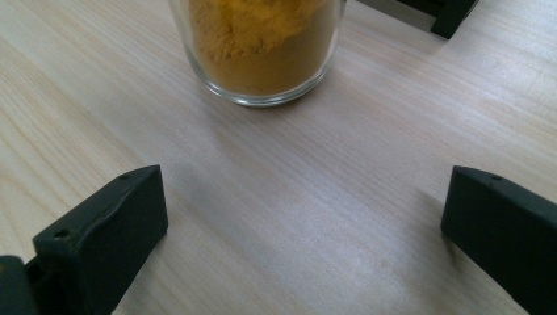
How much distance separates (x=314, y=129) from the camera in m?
0.111

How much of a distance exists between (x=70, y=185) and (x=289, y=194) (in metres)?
0.077

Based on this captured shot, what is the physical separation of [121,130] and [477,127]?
138 millimetres

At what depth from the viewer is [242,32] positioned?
0.080 metres

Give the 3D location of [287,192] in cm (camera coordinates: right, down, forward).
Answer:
(0.3, 1.2, 10.0)

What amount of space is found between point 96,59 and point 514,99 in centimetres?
17.9

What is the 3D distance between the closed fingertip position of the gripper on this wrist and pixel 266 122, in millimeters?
24

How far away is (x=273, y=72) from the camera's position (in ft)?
0.309

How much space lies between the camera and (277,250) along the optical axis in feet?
0.297

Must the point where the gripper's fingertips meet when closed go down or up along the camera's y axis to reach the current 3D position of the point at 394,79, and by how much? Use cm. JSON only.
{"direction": "up", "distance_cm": 4.0}

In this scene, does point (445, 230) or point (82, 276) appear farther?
point (445, 230)

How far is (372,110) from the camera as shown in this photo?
11.4 cm

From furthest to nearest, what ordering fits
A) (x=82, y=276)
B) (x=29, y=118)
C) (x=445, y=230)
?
(x=29, y=118)
(x=445, y=230)
(x=82, y=276)

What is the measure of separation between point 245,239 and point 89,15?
14.0 centimetres

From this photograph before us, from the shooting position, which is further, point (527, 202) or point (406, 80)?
point (406, 80)

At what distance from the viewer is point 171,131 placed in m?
0.111

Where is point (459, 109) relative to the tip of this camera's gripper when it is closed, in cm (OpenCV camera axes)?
(6.3, -2.6, 0.1)

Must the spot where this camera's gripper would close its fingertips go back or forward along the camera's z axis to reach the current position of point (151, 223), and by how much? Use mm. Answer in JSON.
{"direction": "back", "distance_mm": 39}

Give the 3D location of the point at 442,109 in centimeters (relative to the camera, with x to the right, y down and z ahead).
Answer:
(6.5, -1.9, 11.3)

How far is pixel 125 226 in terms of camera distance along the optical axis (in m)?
0.062

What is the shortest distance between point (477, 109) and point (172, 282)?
0.128 metres

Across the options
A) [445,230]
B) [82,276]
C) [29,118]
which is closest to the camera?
[82,276]

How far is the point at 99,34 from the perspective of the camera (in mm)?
136

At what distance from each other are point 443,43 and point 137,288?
153 mm

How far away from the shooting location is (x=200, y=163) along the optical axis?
10.5cm

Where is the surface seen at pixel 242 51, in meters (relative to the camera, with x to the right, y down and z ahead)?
(-0.011, -0.032, 0.086)

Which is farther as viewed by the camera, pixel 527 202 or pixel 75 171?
pixel 75 171
